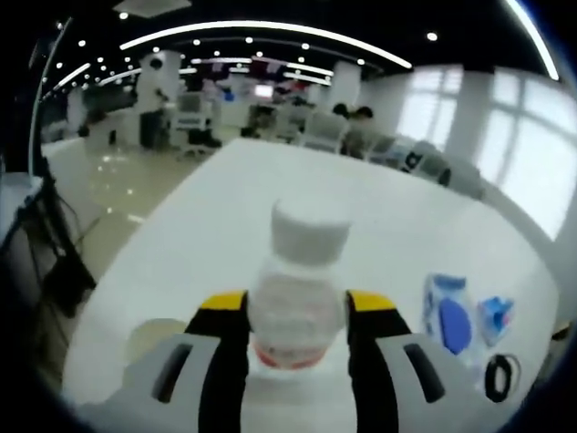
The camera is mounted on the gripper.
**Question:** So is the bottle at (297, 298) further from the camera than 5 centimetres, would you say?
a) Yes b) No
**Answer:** a

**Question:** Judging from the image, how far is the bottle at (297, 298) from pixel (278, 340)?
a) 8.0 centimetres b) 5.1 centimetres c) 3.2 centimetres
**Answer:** c

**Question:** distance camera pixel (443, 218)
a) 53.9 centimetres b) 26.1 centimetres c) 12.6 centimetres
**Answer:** a

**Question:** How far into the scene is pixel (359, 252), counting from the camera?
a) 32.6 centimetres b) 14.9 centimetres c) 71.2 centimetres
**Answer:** a

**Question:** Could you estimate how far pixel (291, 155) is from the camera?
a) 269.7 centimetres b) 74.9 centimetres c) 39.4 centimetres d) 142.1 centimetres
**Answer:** b

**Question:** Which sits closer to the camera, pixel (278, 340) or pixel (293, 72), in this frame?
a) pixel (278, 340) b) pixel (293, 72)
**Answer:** a

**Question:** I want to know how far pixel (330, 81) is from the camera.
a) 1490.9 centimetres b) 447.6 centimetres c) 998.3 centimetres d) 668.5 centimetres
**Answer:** b

